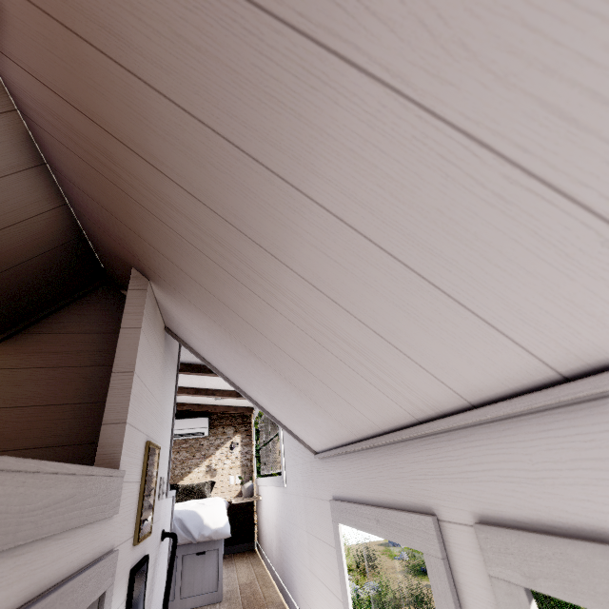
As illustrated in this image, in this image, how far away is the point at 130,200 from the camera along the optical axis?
1.12m

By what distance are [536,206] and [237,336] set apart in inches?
47.3

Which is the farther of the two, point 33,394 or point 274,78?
point 33,394

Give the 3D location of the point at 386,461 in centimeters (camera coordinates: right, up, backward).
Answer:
(31, -60, -116)

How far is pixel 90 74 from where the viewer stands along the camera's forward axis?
0.77m

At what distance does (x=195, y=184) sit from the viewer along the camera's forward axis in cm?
82

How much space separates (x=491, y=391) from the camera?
673 millimetres

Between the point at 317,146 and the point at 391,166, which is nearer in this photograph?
the point at 391,166

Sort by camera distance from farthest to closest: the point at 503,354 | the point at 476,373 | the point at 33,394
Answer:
the point at 33,394, the point at 476,373, the point at 503,354

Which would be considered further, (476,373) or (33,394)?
(33,394)

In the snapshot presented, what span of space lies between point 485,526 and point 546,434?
0.29 meters

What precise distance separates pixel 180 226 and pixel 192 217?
12 cm

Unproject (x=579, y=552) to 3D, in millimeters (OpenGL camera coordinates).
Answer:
(471, -425, -522)

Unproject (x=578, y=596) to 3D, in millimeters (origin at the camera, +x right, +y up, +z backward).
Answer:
(469, -500, -522)

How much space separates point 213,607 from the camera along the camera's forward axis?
9.42 feet

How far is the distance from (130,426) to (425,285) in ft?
4.56

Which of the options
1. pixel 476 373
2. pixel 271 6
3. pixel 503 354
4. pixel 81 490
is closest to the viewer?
pixel 271 6

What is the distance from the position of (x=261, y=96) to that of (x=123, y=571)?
5.91 ft

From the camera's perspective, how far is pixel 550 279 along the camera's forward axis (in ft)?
1.48

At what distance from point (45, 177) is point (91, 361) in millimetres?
1052

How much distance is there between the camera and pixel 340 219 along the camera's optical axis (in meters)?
0.61

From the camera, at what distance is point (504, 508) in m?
0.68

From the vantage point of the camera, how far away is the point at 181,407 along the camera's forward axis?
5.55m
